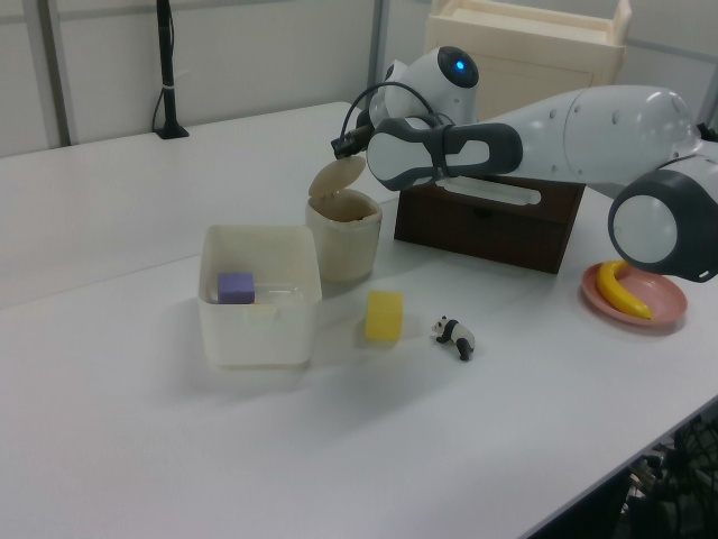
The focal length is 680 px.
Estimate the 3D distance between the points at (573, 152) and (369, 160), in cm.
29.9
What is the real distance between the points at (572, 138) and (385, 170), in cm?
27.0
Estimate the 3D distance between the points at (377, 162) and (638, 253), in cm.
39.4
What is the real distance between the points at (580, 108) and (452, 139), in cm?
16.1
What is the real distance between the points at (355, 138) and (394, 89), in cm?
13.8
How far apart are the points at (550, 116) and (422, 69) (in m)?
0.242
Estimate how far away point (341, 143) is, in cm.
114.9
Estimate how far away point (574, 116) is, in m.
0.758
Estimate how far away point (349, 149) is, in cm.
119.9
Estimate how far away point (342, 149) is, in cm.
115.9
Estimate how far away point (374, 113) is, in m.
1.068
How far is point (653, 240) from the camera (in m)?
0.648
